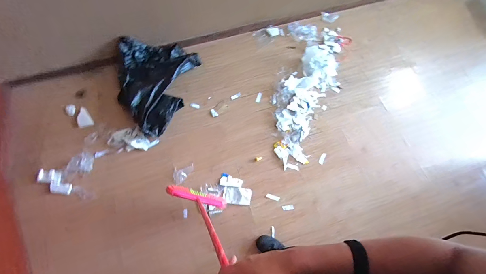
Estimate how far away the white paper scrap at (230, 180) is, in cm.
146.8
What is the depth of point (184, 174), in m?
1.525
